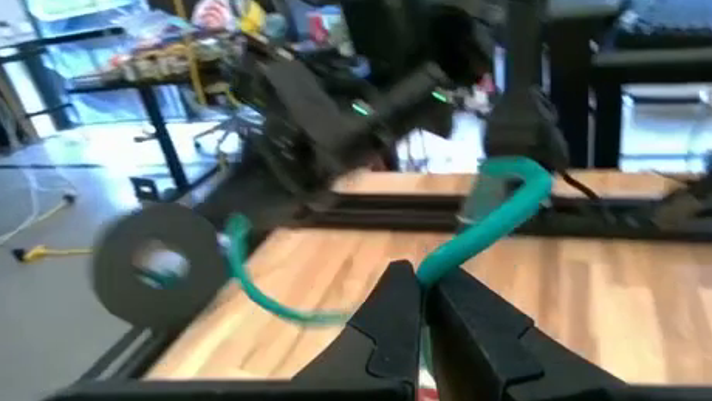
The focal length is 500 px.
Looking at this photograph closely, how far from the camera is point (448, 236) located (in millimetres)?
662

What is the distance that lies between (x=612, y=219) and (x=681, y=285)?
0.366 ft

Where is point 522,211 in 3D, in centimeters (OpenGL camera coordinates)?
(3.4, -0.2, -10.1)

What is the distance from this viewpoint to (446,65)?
354mm

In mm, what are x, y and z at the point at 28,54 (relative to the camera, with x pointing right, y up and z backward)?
(-2715, 1208, -4201)

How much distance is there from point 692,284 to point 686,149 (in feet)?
7.59

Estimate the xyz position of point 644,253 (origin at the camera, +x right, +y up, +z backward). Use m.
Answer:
(0.328, -0.060, -0.556)

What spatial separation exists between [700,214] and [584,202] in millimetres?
127

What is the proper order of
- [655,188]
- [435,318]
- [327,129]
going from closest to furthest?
[435,318], [327,129], [655,188]

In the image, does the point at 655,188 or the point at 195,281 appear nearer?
the point at 195,281

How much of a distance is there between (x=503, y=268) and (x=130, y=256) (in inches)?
17.01

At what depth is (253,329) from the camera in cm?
57.0

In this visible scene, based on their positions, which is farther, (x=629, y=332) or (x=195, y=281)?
(x=629, y=332)

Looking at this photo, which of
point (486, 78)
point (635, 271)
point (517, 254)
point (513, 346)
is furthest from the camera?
point (517, 254)

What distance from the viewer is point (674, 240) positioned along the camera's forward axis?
0.56 metres

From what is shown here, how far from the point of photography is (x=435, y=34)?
1.109ft

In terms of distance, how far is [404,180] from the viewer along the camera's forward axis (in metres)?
0.81

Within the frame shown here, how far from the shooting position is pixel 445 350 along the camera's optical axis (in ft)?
0.28

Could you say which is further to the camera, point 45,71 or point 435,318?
point 45,71

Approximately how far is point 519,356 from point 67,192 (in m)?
4.00

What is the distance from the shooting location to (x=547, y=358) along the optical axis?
6.2cm

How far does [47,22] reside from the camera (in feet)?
13.28

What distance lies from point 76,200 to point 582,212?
349.7 centimetres
